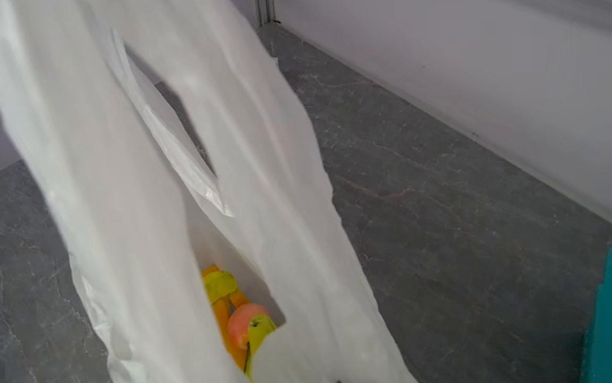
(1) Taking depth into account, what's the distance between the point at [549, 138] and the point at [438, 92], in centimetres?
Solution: Somewhere around 16.6 cm.
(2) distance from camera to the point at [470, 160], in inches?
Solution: Somewhere near 21.5 in.
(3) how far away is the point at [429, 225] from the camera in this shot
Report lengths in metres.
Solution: Somewhere near 0.484 m.
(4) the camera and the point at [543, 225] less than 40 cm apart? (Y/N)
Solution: N
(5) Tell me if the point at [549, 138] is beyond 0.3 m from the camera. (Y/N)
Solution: Y
